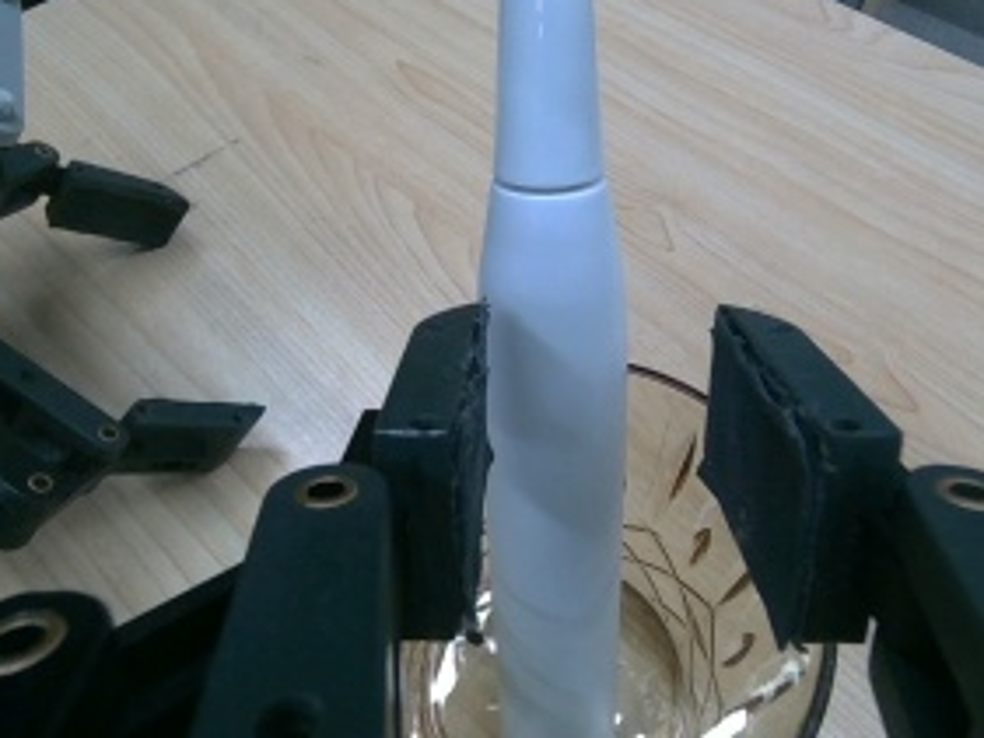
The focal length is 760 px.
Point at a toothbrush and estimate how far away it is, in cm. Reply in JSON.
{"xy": [555, 267], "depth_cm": 8.7}
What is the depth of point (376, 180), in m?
0.302
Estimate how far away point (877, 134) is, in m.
0.321
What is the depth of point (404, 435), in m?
0.071
